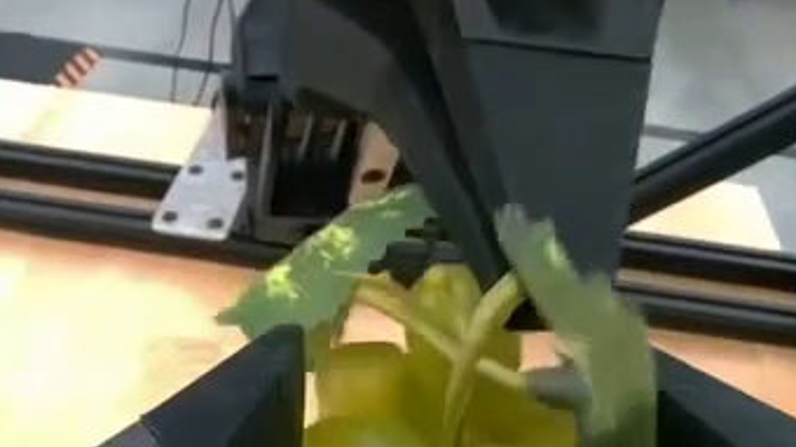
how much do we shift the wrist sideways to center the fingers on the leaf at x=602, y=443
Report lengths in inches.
0.5 in right.
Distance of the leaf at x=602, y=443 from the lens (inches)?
Looks like 3.1 in.
